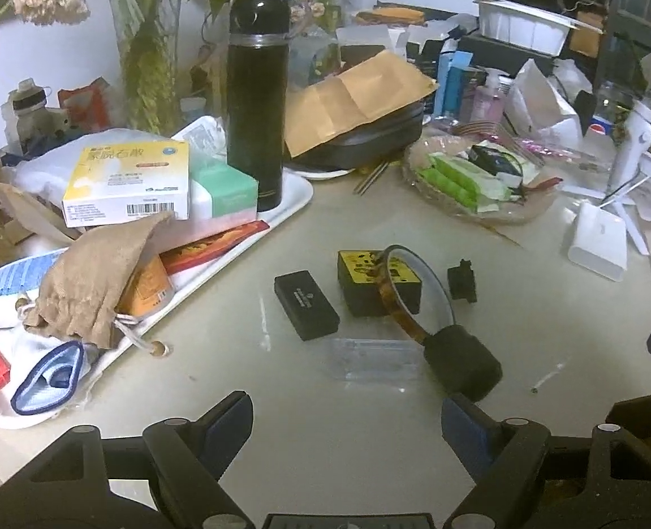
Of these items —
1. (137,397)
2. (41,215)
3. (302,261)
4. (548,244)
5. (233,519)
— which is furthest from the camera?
(548,244)

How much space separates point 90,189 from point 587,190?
672mm

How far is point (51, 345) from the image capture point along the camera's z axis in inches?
9.28

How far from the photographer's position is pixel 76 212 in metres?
0.303

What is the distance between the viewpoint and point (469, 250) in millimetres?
442

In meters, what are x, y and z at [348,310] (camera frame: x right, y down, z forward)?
(0.020, 0.039, 0.356)

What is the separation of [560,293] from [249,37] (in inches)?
16.05

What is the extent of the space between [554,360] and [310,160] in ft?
1.251

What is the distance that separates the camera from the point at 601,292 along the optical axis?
1.309 ft

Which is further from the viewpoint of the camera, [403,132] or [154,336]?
[403,132]

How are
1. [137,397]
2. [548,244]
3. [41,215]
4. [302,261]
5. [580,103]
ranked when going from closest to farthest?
1. [137,397]
2. [41,215]
3. [302,261]
4. [548,244]
5. [580,103]

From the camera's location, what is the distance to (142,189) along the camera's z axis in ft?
1.047

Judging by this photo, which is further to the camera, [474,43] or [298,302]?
[474,43]

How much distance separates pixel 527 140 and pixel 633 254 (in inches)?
11.59

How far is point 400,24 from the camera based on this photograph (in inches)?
32.54

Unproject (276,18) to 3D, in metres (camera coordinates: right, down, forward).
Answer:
(-0.050, -0.240, 0.357)

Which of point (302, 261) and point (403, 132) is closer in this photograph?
point (302, 261)

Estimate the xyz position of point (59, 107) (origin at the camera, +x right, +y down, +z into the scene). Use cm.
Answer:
(-52.4, -32.0, 66.7)

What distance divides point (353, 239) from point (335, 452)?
0.245 meters

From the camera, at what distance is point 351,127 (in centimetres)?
47.9

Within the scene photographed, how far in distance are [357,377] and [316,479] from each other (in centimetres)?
8.7

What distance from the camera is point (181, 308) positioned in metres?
0.347

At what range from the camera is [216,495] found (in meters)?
0.064
